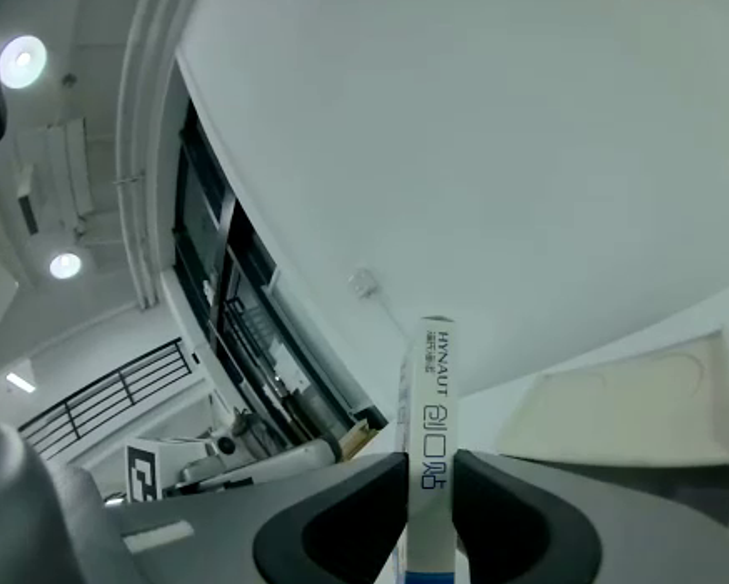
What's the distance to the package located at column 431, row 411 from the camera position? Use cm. I'd estimate 9.6 cm.
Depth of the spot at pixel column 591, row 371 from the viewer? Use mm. Somewhere near 206 mm.
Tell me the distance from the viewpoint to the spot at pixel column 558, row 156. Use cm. It's roughly 42.0 cm from the lens.
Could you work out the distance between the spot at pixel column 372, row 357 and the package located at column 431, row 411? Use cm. approx 91.4 cm
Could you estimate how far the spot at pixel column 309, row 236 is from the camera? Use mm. I'd estimate 1042 mm.
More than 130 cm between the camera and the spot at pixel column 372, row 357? nope
